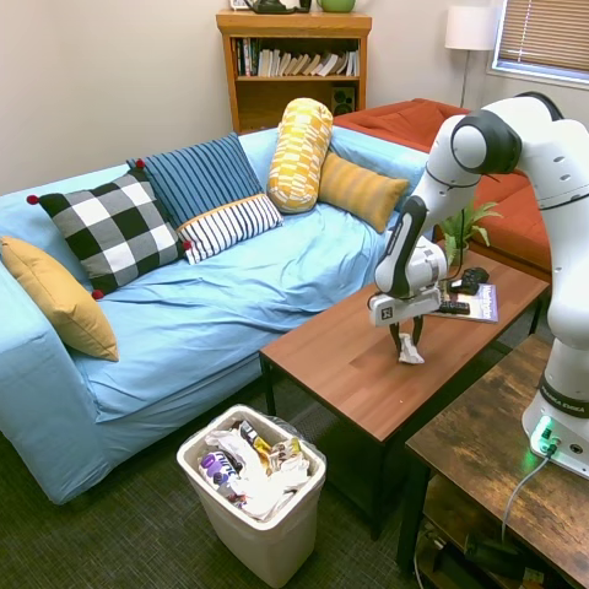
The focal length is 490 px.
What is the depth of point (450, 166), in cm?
91.7
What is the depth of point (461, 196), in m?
0.958
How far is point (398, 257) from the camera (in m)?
1.049
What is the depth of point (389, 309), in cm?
125.5
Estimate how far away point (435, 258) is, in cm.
111.6
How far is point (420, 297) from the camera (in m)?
1.278
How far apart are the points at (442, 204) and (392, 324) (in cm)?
41.4
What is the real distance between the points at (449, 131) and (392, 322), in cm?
52.9
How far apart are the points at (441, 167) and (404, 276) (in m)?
0.247
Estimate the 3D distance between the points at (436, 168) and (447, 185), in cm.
3.9
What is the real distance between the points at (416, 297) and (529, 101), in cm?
58.1
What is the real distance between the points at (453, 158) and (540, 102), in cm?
17.1
